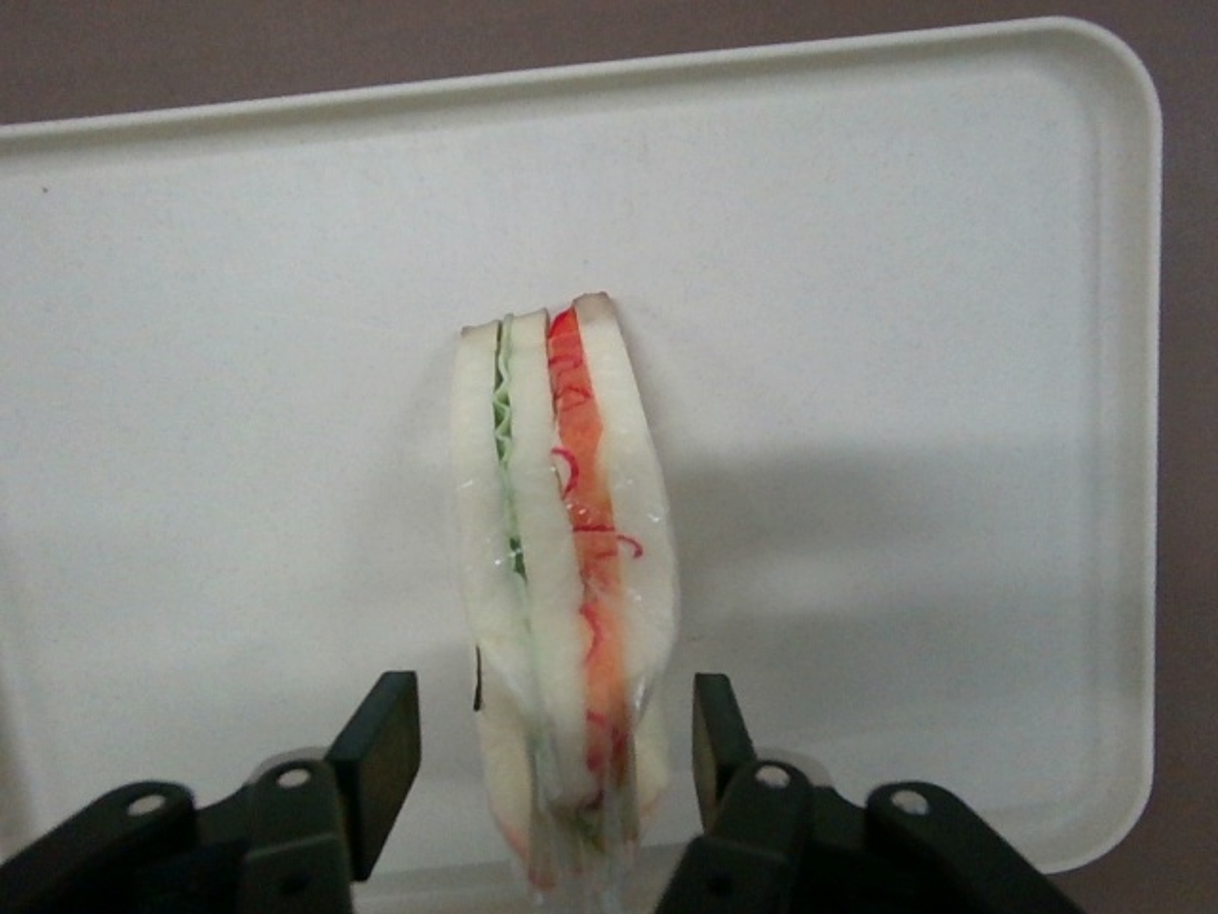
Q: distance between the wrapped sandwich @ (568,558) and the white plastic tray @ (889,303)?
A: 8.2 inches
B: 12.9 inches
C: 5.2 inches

C: 5.2 inches

